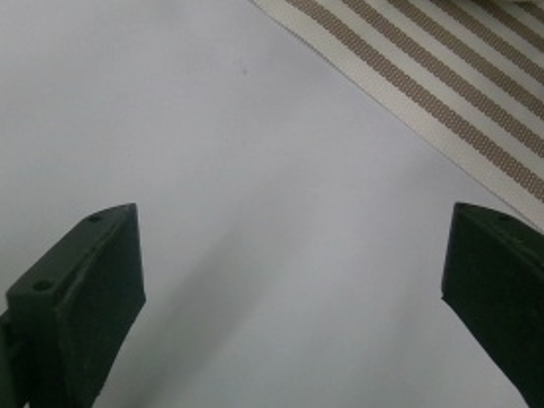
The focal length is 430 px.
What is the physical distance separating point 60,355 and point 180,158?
11.1 centimetres

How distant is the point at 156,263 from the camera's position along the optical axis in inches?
5.80

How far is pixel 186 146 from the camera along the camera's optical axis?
0.17 metres

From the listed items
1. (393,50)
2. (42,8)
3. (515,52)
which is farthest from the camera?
(515,52)

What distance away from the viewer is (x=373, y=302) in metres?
0.16

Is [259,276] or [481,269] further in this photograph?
[259,276]

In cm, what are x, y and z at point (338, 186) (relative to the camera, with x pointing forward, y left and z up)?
(17.7, -2.7, 0.7)

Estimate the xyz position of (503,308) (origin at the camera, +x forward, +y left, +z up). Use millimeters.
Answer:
(76, -40, -18)

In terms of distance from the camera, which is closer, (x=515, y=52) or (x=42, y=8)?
(x=42, y=8)

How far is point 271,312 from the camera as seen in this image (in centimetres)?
15.0

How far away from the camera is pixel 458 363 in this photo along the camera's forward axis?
0.16 m

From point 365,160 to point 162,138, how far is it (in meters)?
0.09

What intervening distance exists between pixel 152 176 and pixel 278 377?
3.33 inches

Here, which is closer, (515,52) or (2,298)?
(2,298)

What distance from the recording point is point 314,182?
0.17 m

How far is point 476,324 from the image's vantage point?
3.30 inches

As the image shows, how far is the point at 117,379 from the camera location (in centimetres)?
13.1

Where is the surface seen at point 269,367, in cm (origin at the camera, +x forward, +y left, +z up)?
(14.3, 0.1, -5.5)

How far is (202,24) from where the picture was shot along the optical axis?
0.19 metres

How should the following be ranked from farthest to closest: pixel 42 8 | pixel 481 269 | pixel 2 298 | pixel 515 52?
pixel 515 52 → pixel 42 8 → pixel 2 298 → pixel 481 269

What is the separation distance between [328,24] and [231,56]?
55 mm

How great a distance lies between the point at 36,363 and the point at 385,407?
0.12m
